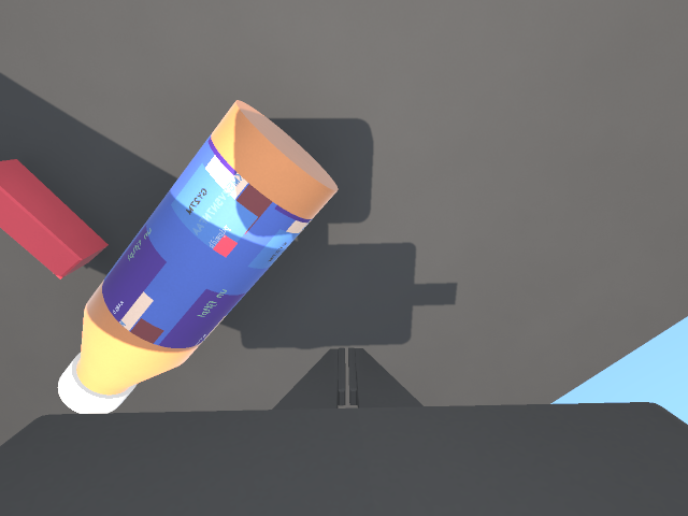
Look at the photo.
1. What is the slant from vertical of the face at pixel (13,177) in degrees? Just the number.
0
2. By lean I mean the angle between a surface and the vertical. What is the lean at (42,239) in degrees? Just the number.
90
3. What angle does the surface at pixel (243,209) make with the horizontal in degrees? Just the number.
4
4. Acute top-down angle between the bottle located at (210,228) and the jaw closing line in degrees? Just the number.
47
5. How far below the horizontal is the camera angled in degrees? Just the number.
69
